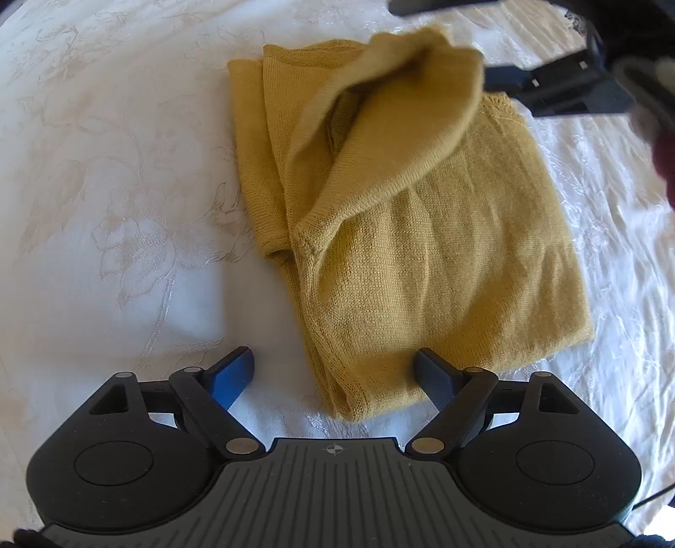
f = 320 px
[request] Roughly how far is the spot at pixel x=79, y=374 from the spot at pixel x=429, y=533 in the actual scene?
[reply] I get 13.2 centimetres.
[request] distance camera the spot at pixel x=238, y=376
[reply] It's about 10.3 centimetres away.
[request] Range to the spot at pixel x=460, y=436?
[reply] The depth is 6.3 centimetres.
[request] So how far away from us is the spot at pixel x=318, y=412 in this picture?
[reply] Roughly 11.6 centimetres from the viewpoint.
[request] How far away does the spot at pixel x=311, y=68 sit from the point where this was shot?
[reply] Close to 16.5 centimetres.
